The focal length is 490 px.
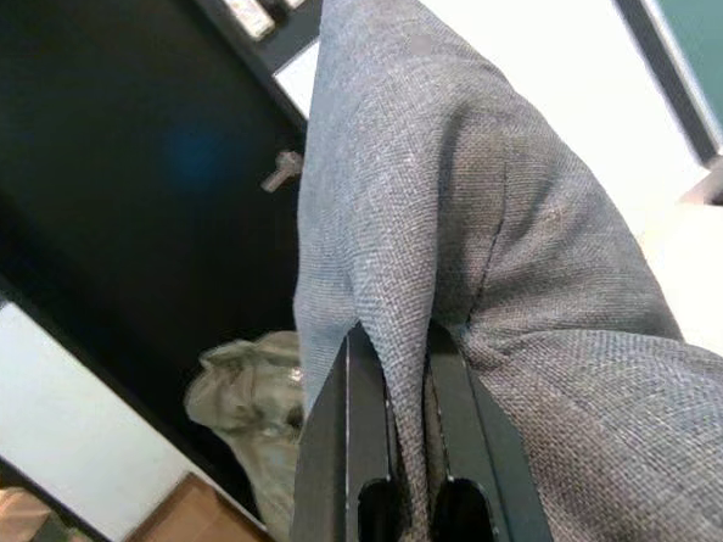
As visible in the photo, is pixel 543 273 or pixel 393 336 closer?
pixel 393 336

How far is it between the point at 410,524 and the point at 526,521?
0.017 m

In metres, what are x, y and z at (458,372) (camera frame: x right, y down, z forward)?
(0.016, 0.017, 0.083)

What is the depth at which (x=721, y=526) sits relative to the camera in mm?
68

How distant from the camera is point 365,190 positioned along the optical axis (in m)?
0.106

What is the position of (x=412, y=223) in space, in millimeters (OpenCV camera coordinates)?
(10, -9, 95)

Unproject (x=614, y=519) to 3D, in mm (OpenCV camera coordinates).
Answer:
(39, 38, 76)

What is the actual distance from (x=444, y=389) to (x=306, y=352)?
78 mm

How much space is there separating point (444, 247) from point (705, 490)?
0.062 metres

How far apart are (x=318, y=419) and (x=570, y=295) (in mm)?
70

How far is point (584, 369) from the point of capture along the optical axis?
0.093 meters

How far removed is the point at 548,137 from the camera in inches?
5.21

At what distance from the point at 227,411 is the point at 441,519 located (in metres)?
1.158

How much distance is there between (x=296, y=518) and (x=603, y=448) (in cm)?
5.1

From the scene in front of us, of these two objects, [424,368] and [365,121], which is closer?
[424,368]

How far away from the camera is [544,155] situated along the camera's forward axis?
0.127 meters

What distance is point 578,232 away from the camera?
12.3cm

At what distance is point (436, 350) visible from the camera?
0.088 meters

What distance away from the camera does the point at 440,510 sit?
0.228ft

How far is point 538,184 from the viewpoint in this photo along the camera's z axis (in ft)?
0.401

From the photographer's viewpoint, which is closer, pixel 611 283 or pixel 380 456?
pixel 380 456
